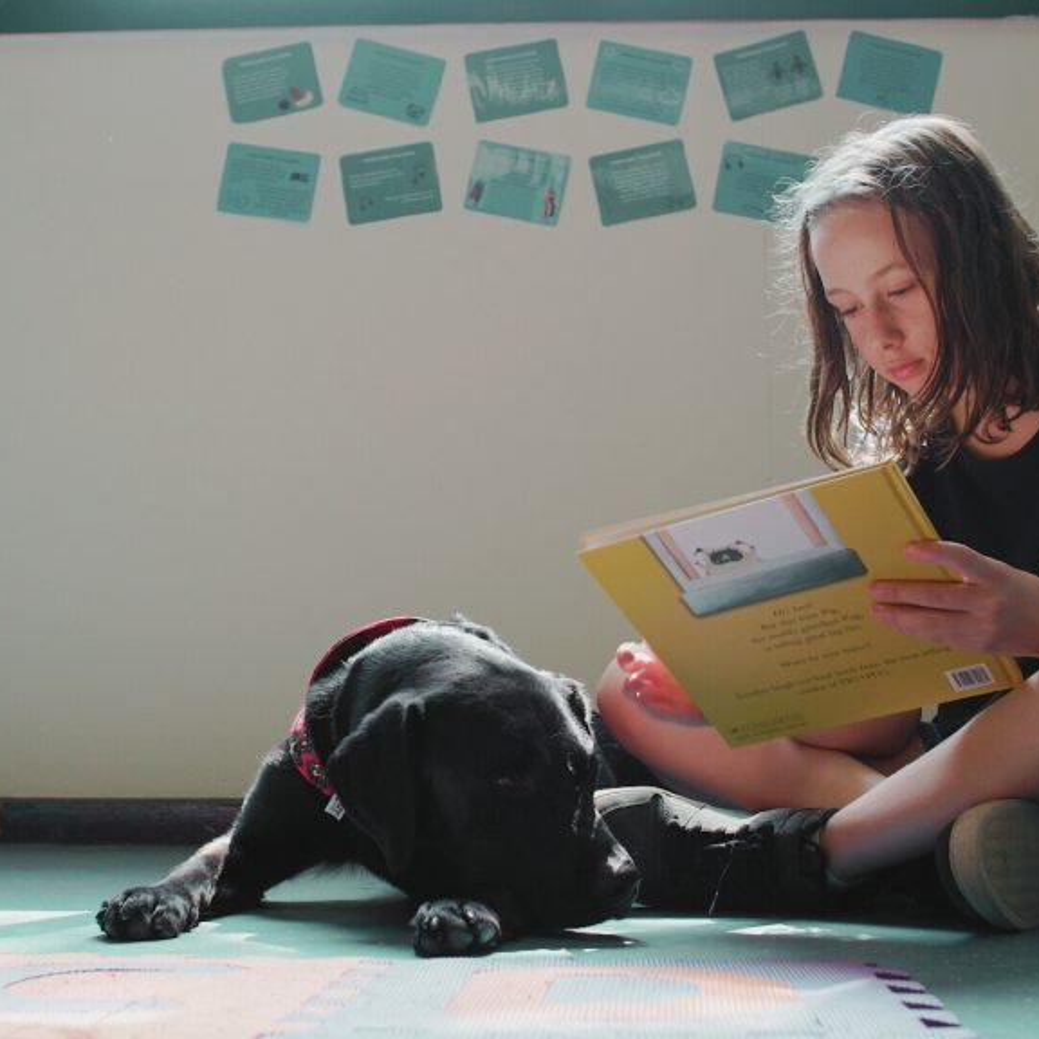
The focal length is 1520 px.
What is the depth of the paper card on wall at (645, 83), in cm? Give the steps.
Edges: (591, 73), (686, 93)
True size ≈ 17.7 cm
Apparent size = √((686 − 591)² + (93 − 73)²) = 97 px
Depth = focal length × true size ÷ apparent size = 1520 × 17.7 ÷ 97 = 277.4 cm
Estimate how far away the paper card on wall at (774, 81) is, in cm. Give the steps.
Edges: (721, 90), (815, 62)
True size ≈ 17.7 cm
Apparent size = √((815 − 721)² + (90 − 62)²) = 98 px
Depth = focal length × true size ÷ apparent size = 1520 × 17.7 ÷ 98 = 274.5 cm
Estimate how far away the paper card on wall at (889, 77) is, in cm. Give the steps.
Edges: (842, 62), (938, 85)
True size ≈ 17.6 cm
Apparent size = √((938 − 842)² + (85 − 62)²) = 99 px
Depth = focal length × true size ÷ apparent size = 1520 × 17.6 ÷ 99 = 270.2 cm
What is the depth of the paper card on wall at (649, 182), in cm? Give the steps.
Edges: (594, 193), (690, 172)
True size ≈ 17.7 cm
Apparent size = √((690 − 594)² + (193 − 172)²) = 98 px
Depth = focal length × true size ÷ apparent size = 1520 × 17.7 ÷ 98 = 274.5 cm
